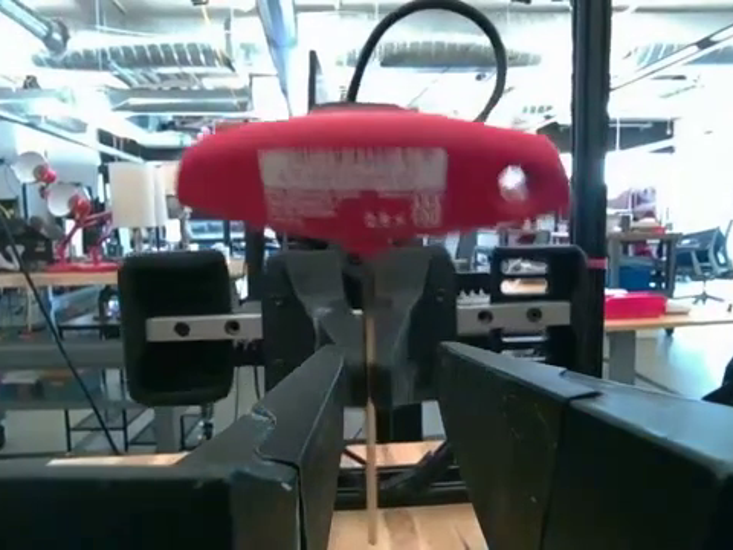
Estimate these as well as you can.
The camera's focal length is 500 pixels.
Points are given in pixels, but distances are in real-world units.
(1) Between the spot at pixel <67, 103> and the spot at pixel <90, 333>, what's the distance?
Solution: ~11.9 ft
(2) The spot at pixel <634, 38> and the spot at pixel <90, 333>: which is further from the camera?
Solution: the spot at pixel <634, 38>
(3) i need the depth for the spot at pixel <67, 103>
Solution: ~16.4 ft
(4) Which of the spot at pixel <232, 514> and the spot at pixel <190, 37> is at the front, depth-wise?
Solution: the spot at pixel <232, 514>
